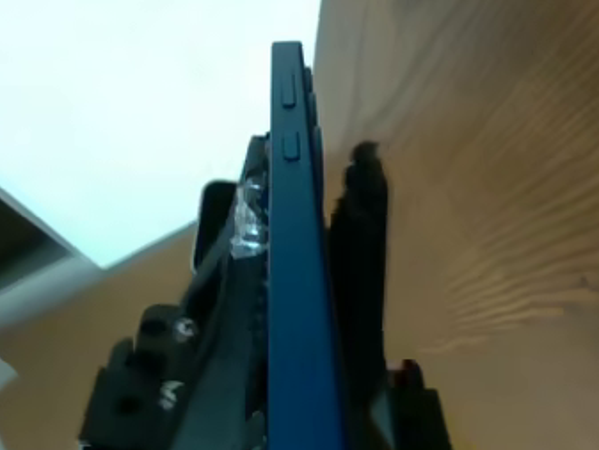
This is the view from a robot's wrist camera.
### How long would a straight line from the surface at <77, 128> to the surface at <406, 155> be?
Estimated: 30.7 cm.

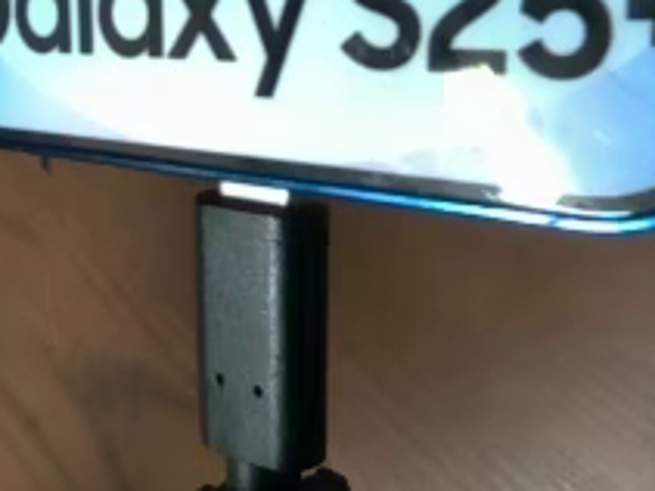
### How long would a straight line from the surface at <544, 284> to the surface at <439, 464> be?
Estimated: 7.1 cm.

